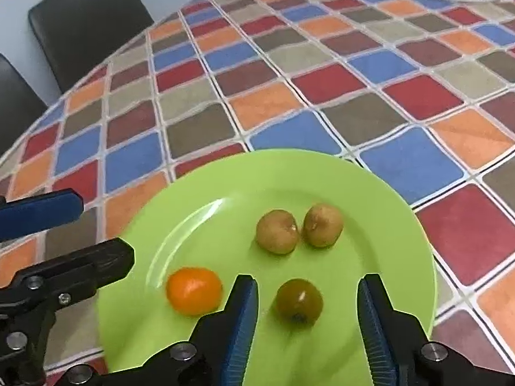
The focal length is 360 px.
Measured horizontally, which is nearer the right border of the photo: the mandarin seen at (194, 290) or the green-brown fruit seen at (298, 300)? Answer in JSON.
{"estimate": "the green-brown fruit"}
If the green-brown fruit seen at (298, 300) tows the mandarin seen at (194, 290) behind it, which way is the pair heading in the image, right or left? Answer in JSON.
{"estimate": "right"}
